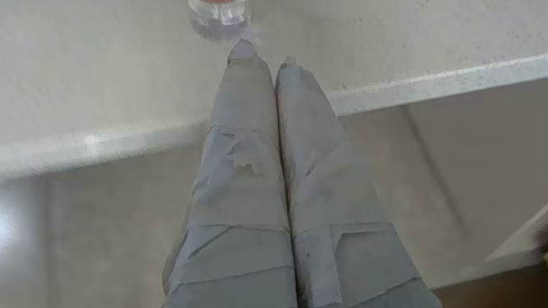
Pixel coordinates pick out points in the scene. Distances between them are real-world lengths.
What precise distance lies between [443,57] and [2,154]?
1.390 feet

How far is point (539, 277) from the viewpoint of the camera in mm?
1353

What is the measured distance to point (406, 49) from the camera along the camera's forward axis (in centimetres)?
52.4

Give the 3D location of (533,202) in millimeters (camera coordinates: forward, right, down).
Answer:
(1102, 520, 95)

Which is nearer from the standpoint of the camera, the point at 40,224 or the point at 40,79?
the point at 40,79

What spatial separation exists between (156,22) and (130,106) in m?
0.11

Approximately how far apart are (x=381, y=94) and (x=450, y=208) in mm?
1049

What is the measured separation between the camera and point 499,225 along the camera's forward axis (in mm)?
1255

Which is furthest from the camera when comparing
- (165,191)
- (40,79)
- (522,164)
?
(165,191)

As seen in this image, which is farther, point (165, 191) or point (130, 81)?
point (165, 191)

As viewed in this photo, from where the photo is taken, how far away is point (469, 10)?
55.9 centimetres

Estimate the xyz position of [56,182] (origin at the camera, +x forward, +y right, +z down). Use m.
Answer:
(1.353, -0.583, 0.077)

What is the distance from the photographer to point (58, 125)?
0.45 metres

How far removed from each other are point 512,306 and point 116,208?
39.50 inches

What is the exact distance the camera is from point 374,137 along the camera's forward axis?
5.144 ft

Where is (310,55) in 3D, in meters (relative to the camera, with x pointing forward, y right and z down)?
(0.510, 0.034, -0.097)

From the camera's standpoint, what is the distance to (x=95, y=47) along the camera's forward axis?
49.9 cm

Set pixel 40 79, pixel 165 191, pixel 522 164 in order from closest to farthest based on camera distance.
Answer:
pixel 40 79
pixel 522 164
pixel 165 191

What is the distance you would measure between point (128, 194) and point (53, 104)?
0.95 meters

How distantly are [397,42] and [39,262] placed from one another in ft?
3.58

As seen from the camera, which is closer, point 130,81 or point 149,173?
point 130,81

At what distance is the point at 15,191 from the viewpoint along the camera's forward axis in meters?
1.34

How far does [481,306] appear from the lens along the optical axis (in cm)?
130.1
